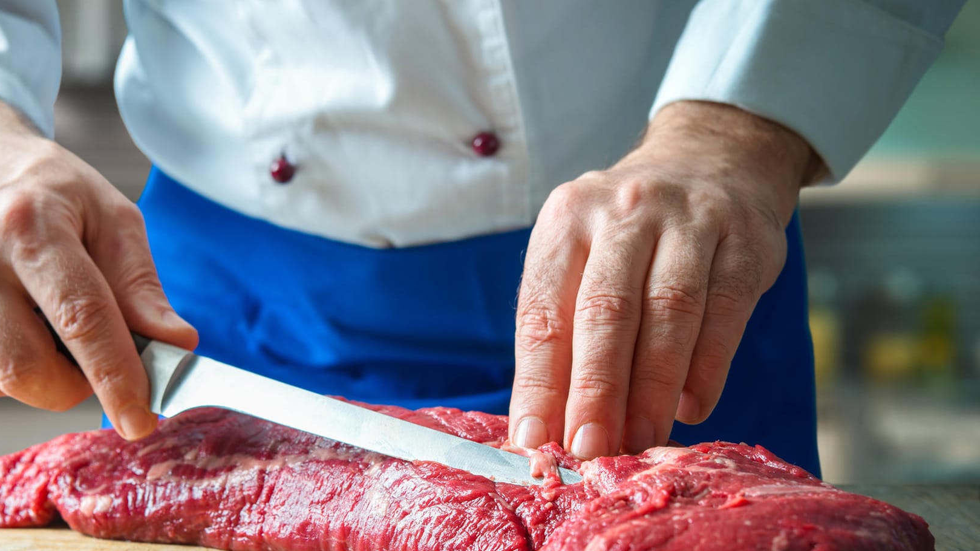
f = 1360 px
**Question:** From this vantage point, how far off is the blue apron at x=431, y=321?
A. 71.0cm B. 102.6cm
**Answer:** A

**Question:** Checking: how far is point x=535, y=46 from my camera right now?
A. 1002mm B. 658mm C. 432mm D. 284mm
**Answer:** B

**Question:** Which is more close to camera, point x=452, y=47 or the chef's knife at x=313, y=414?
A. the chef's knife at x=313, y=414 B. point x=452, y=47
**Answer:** A

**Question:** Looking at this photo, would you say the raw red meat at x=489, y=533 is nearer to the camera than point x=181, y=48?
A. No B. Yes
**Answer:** B

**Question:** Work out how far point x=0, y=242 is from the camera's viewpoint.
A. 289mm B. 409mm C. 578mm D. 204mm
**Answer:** C

